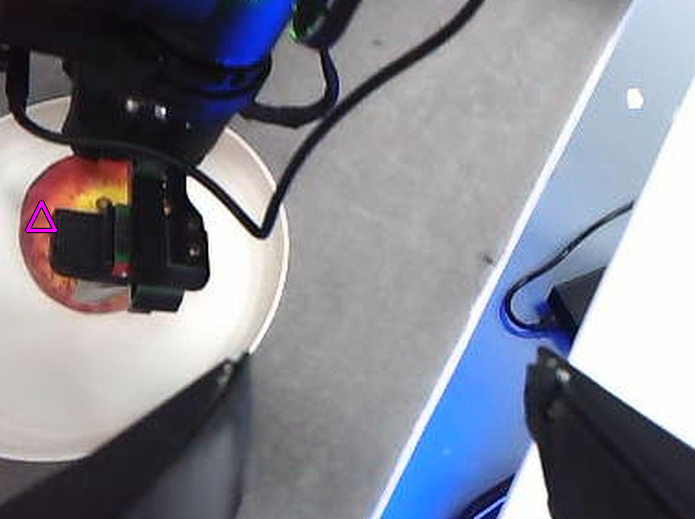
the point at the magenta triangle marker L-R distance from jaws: left: 15 centimeters
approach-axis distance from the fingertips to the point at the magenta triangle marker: 22 centimeters
